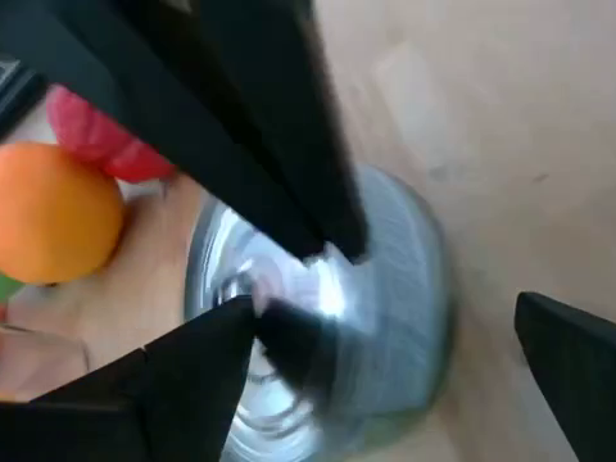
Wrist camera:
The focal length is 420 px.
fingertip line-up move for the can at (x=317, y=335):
18mm left / 7mm down.
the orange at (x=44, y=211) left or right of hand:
Left.
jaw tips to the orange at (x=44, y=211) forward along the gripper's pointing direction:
95mm.
